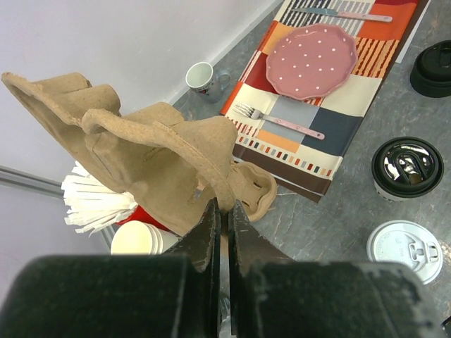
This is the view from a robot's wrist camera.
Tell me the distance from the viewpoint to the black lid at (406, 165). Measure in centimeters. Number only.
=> 38.0
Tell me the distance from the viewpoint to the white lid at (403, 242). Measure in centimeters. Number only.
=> 37.6
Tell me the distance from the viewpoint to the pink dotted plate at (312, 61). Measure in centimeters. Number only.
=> 61.7
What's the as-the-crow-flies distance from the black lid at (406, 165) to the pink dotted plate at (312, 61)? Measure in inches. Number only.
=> 13.4
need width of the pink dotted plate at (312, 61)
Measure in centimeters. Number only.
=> 19.2
